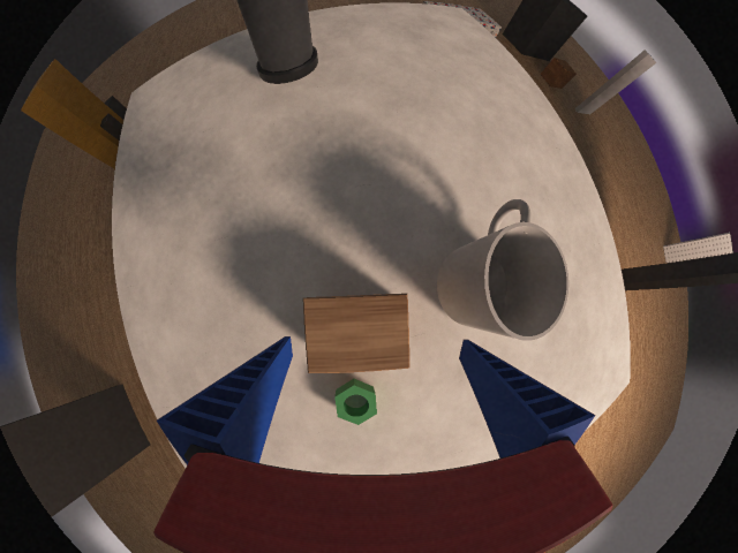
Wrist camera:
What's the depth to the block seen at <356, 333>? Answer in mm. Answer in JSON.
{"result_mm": 172}
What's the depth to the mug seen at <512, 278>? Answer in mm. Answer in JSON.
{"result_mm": 238}
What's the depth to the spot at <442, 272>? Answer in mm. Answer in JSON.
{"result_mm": 239}
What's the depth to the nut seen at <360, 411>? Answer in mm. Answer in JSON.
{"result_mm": 222}
